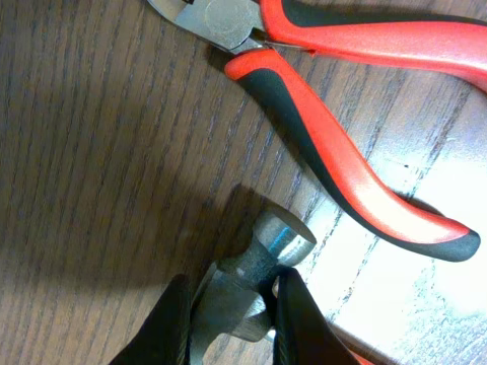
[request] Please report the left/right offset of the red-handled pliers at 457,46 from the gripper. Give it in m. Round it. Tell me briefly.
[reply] Laterally, the red-handled pliers at 457,46 lies away from the gripper tips by 0.06 m right.
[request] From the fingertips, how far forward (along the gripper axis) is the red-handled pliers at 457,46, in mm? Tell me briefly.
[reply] To be level with the red-handled pliers at 457,46, the gripper must still advance 7 mm.
